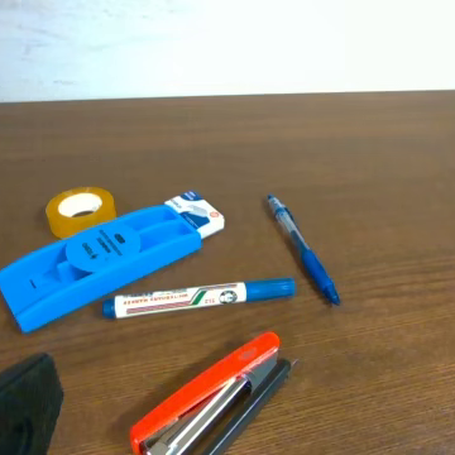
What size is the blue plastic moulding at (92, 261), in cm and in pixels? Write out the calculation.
Physical size: about 17.2 cm
Opposite edges: (8, 303), (209, 205)
Size in pixels = sqrt((209 - 8)^2 + (303 - 205)^2) = 224 px
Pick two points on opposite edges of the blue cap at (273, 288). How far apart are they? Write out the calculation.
Physical size: about 3.7 cm
Opposite edges: (247, 291), (295, 286)
Size in pixels = sqrt((295 - 247)^2 + (291 - 286)^2) = 48 px
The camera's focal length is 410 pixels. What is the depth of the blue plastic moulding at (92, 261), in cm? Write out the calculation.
Depth = focal length * physical size / size in pixels = 410 * 17.2 / 224 = 31.5 cm
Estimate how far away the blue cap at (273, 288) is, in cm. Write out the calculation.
Depth = focal length * physical size / size in pixels = 410 * 3.7 / 48 = 31.6 cm
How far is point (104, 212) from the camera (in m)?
0.351
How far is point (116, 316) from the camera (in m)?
0.284
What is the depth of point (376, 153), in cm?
51.9
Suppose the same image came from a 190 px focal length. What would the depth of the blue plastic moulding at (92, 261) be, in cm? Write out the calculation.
Depth = focal length * physical size / size in pixels = 190 * 17.2 / 224 = 14.6 cm
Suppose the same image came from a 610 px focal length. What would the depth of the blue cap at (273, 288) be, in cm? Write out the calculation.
Depth = focal length * physical size / size in pixels = 610 * 3.7 / 48 = 47.0 cm
